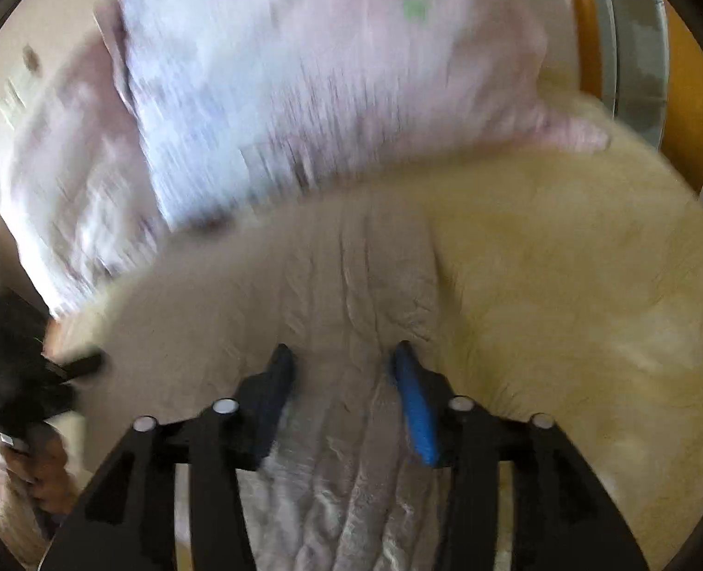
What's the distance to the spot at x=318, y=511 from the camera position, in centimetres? 8.4 cm
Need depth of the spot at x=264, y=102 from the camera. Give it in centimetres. 17.3 cm
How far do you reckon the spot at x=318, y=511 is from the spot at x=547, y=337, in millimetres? 131 mm
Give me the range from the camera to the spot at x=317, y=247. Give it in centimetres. 18.9 cm
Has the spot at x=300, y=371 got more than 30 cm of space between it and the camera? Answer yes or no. no
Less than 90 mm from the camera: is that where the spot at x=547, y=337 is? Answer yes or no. no
